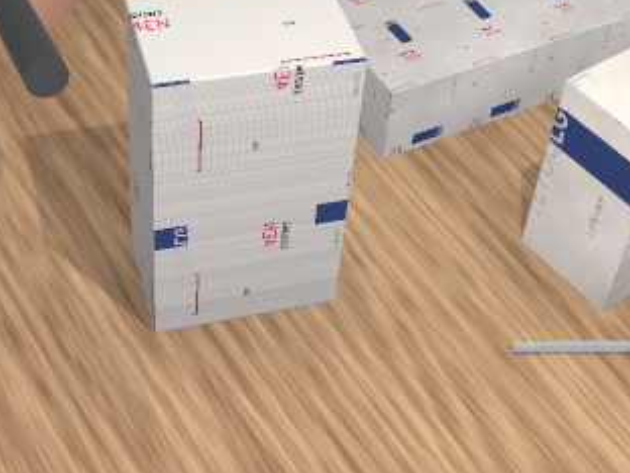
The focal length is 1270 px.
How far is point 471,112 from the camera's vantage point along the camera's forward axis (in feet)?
2.507

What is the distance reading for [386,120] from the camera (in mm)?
730

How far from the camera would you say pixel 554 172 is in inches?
26.21

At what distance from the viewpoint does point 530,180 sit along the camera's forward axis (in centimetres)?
74.9

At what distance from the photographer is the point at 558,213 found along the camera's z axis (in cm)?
67.7

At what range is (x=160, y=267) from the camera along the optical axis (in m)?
0.616

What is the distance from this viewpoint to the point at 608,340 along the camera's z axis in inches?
26.40
